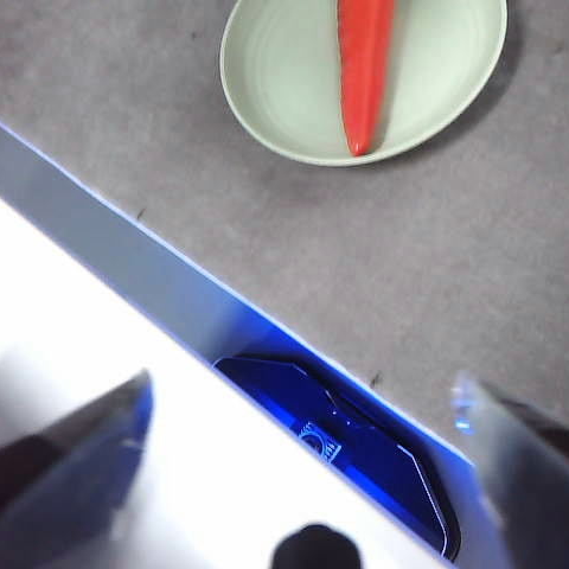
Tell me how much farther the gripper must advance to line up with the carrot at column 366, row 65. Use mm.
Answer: 280 millimetres.
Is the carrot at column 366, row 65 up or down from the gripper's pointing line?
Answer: Up.
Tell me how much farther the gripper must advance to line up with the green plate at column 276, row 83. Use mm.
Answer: 317 millimetres.
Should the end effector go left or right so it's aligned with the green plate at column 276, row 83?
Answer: Left.
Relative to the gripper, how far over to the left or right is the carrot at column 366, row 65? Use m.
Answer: Right by 0.041 metres.
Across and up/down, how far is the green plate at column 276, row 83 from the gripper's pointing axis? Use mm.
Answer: Left by 23 millimetres, then up by 67 millimetres.
